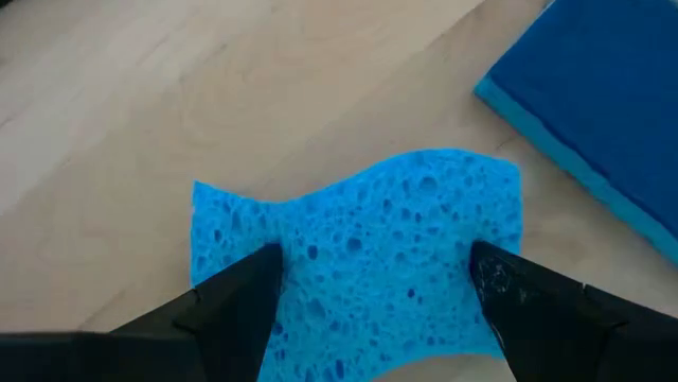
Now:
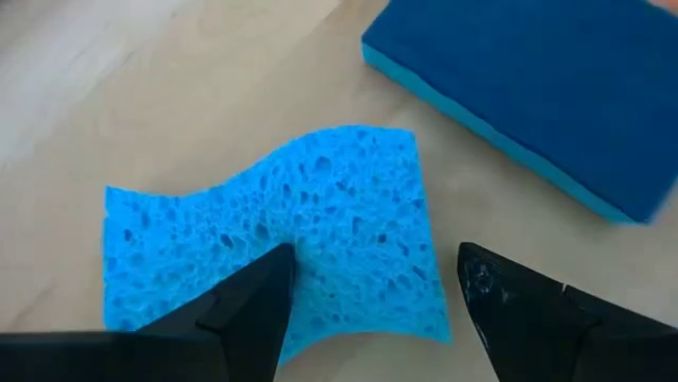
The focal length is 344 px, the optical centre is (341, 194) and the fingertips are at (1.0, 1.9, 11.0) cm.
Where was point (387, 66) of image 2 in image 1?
[505, 103]
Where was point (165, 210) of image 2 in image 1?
[257, 214]
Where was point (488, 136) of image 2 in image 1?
[593, 185]
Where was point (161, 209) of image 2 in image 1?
[252, 213]
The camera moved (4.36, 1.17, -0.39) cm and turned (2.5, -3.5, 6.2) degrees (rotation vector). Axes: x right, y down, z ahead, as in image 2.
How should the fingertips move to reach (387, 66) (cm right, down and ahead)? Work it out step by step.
Same point in image 1: (505, 103)
Lens distortion: small
Corrected for the turn = (505, 103) rotated by (-2.5, 3.5, -6.2) degrees = (519, 98)
Parallax in x = 519 − 387 = 132 px
Pixels from centre = 519 − 341 = 178 px
Depth = (focal length × move right − pixels from centre × move ahead) / parallax = (344 × 4.36 − 178 × (-0.39)) / 132 = (1499.84 − (-69.42)) / 132 = 1569.26 / 132 = 11.9 cm
Right of the camera = (x − centre x) × depth / focal length = (387 − 341) × 11.9 / 344 = 1.6 cm
Down from the camera = (y − centre y) × depth / focal length = (66 − 194) × 11.9 / 344 = -4.4 cm
From the fingertips = (right, down, depth) − fingertips = (1.6, -4.4, 11.9) − (1.0, 1.9, 11.0) = (0.6, -6.3, 0.9) cm
If I closed now, would that point be between the fingertips? no
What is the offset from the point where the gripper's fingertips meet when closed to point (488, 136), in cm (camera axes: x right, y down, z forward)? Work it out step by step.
Same point in image 1: (593, 185)
Lens distortion: small
Corrected for the turn = (593, 185) rotated by (-2.5, 3.5, -6.2) degrees = (624, 170)
Parallax in x = 624 − 488 = 136 px
Pixels from centre = 624 − 341 = 283 px
Depth = (focal length × move right − pixels from centre × move ahead) / parallax = (344 × 4.36 − 283 × (-0.39)) / 136 = (1499.84 − (-110.37)) / 136 = 1610.21 / 136 = 11.8 cm
Right of the camera = (x − centre x) × depth / focal length = (488 − 341) × 11.8 / 344 = 5.0 cm
Down from the camera = (y − centre y) × depth / focal length = (136 − 194) × 11.8 / 344 = -2.0 cm
From the fingertips = (right, down, depth) − fingertips = (5.0, -2.0, 11.8) − (1.0, 1.9, 11.0) = (4.0, -3.9, 0.8) cm
If I closed now, would that point be between the fingertips? no
